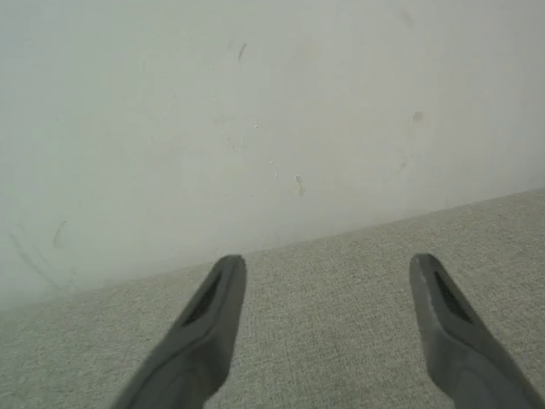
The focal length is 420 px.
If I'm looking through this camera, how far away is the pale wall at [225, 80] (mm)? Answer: About 353 mm.
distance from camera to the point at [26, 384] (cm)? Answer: About 23.9 cm.
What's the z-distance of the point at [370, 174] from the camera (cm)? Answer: About 40.3 cm.
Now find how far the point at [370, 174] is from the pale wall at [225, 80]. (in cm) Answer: About 15.9 cm.
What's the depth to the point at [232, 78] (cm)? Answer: About 35.3 cm.
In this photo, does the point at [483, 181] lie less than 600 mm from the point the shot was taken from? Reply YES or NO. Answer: YES.
